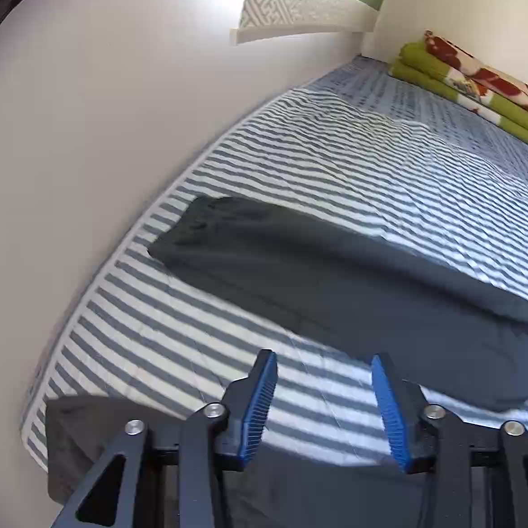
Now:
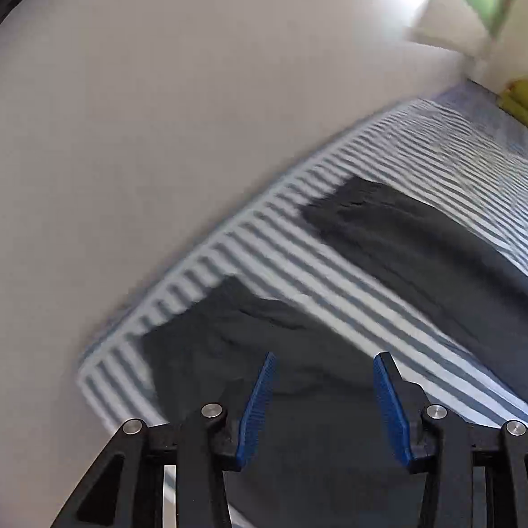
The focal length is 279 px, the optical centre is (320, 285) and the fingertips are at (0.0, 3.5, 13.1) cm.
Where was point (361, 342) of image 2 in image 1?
[214, 366]
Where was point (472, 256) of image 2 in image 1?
[320, 246]
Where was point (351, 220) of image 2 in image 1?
[190, 247]
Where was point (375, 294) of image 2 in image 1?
[222, 314]
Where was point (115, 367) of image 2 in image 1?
[42, 428]
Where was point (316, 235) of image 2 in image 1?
[164, 269]
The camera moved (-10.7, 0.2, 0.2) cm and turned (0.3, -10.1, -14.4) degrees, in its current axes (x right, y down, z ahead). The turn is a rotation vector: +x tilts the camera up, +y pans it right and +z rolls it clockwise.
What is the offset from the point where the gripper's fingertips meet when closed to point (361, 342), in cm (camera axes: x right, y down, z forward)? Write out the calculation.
Match in image 1: (214, 366)
Lens distortion: too large to triangulate
Depth by eye ≈ 21.4 cm
Right of the camera = (x − centre x) × depth ÷ focal length = (361 − 320) × 21.4 ÷ 279 = 3.1 cm
Down from the camera = (y − centre y) × depth ÷ focal length = (342 − 285) × 21.4 ÷ 279 = 4.4 cm
Offset = (right, down, depth) − fingertips = (3.1, 4.4, 21.4) − (0.0, 3.5, 13.1) = (3.1, 0.9, 8.3) cm
Is that point where the fingertips would close? no
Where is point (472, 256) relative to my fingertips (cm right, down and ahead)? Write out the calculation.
Match in image 1: (320, 246)
Lens distortion: too large to triangulate
Depth by eye ≈ 28.4 cm
Right of the camera ≈ 17.4 cm
Down from the camera ≈ -3.4 cm
Offset = (right, down, depth) − fingertips = (17.4, -3.4, 28.4) − (0.0, 3.5, 13.1) = (17.4, -6.9, 15.3) cm
Is that point where the fingertips would close? no
